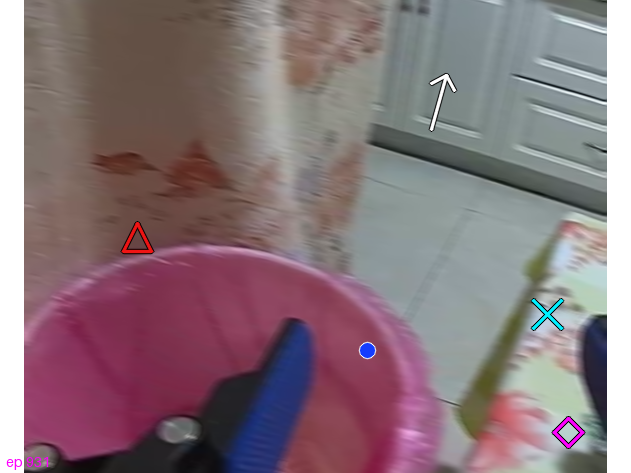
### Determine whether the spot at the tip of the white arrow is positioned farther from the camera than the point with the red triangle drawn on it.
yes

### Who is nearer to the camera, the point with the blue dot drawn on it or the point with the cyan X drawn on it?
The point with the blue dot drawn on it is closest.

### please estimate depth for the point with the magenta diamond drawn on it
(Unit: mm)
Close to 309 mm.

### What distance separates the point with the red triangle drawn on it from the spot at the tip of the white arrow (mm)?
About 1563 mm.

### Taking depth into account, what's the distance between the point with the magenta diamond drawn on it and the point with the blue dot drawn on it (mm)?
I get 155 mm.

